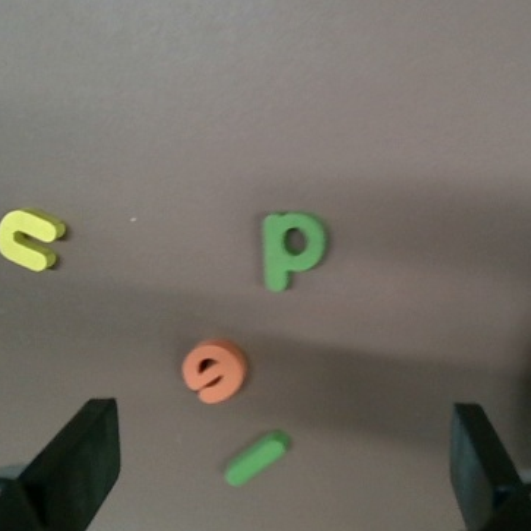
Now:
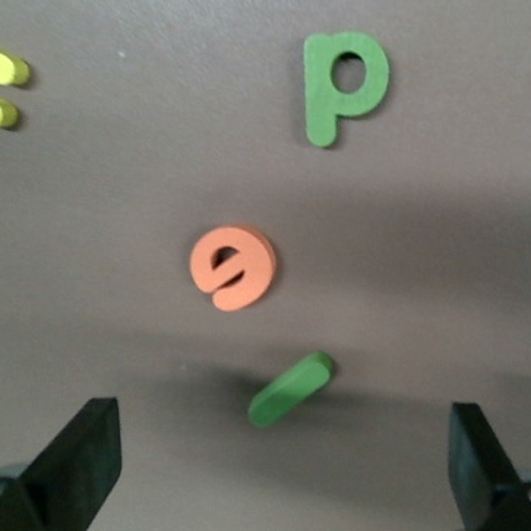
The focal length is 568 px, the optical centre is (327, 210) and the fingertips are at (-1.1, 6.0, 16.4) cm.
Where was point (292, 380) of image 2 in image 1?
[258, 451]
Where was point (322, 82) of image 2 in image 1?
[276, 248]
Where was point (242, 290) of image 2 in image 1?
[220, 388]
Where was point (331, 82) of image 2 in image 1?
[283, 248]
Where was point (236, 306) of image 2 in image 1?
[216, 400]
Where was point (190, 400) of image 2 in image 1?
[182, 465]
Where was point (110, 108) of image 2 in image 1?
[124, 257]
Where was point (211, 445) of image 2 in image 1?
[197, 498]
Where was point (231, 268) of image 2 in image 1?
[213, 373]
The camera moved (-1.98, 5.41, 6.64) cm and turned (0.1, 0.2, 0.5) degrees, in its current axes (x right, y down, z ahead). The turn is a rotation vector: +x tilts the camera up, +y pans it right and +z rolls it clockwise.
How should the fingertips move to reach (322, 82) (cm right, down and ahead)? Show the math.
Match in image 1: (276, 248)
Lens distortion: small
Without the rotation = (276, 248) rotated by (-0.1, -0.2, -0.5) degrees = (274, 249)
Shift in y = 249 − 82 = 167 px
Pixels from centre = 249 − 210 = 39 px
Depth = (focal length × move down − pixels from centre × move ahead) ÷ shift = (568 × 5.41 − 39 × 6.64) ÷ 167 = (3072.88 − 258.96) ÷ 167 = 2813.92 ÷ 167 = 16.8 cm
Right of the camera = (x − centre x) × depth ÷ focal length = (322 − 327) × 16.8 ÷ 568 = -0.1 cm
Down from the camera = (y − centre y) × depth ÷ focal length = (82 − 210) × 16.8 ÷ 568 = -3.8 cm
From the fingertips = (right, down, depth) − fingertips = (-0.1, -3.8, 16.8) − (-1.1, 6.0, 16.4) = (1.0, -9.8, 0.4) cm
Between the fingers? no
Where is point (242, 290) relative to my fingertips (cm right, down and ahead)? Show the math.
Match in image 1: (220, 388)
Lens distortion: small
Without the rotation = (220, 388) rotated by (-0.1, -0.2, -0.5) degrees = (219, 390)
Shift in y = 390 − 290 = 100 px
Pixels from centre = 390 − 210 = 180 px
Depth = (focal length × move down − pixels from centre × move ahead) ÷ shift = (568 × 5.41 − 180 × 6.64) ÷ 100 = (3072.88 − 1195.2) ÷ 100 = 1877.68 ÷ 100 = 18.8 cm
Right of the camera = (x − centre x) × depth ÷ focal length = (242 − 327) × 18.8 ÷ 568 = -2.8 cm
Down from the camera = (y − centre y) × depth ÷ focal length = (290 − 210) × 18.8 ÷ 568 = 2.6 cm
From the fingertips = (right, down, depth) − fingertips = (-2.8, 2.6, 18.8) − (-1.1, 6.0, 16.4) = (-1.7, -3.4, 2.4) cm
Between the fingers? no
